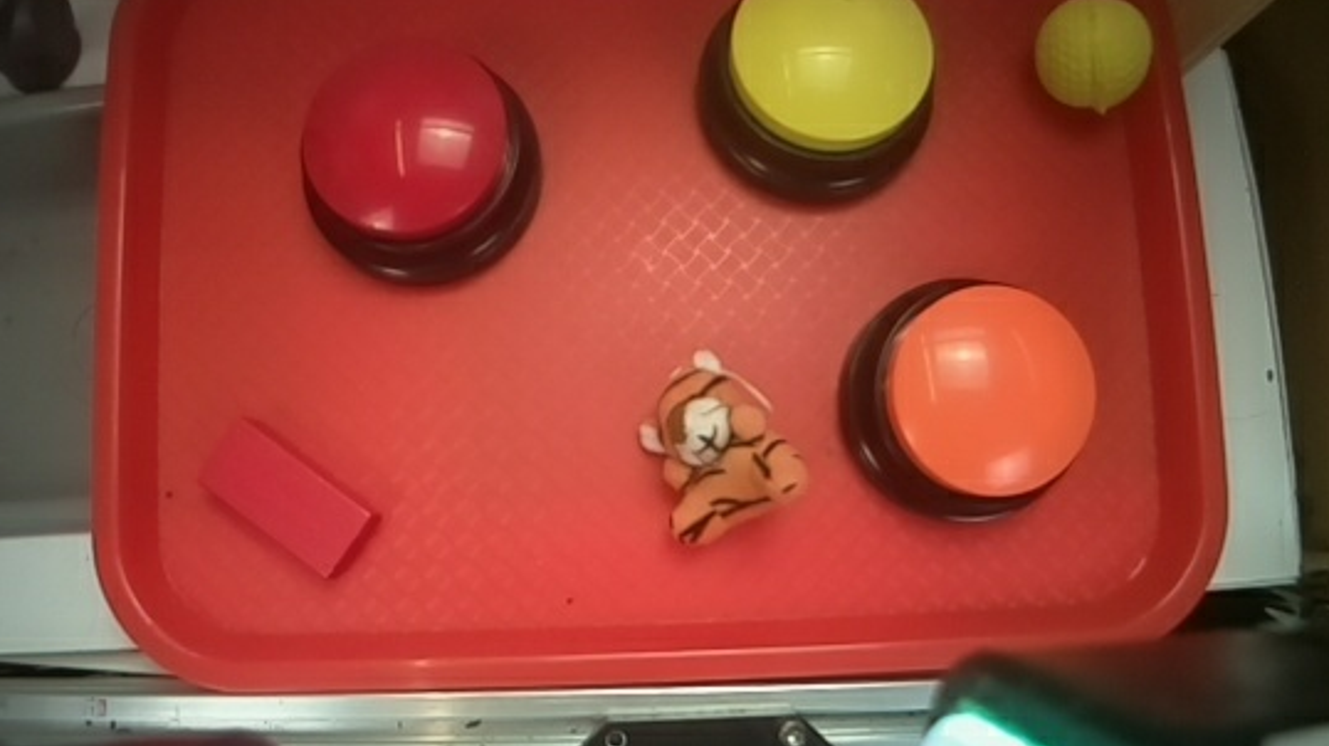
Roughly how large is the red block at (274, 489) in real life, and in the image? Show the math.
Actual size ≈ 6.0 cm
Edges: (219, 447), (355, 550)
Size in the image = sqrt((355 - 219)^2 + (550 - 447)^2) = 171 px
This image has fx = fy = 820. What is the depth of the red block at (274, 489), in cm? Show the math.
Distance = focal length * actual size / size in the image = 820 * 6.0 / 171 = 28.8 cm
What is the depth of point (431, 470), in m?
0.292
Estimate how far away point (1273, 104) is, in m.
0.307
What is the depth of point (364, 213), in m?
0.265
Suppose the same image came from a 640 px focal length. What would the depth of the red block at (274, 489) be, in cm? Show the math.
Distance = focal length * actual size / size in the image = 640 * 6.0 / 171 = 22.5 cm
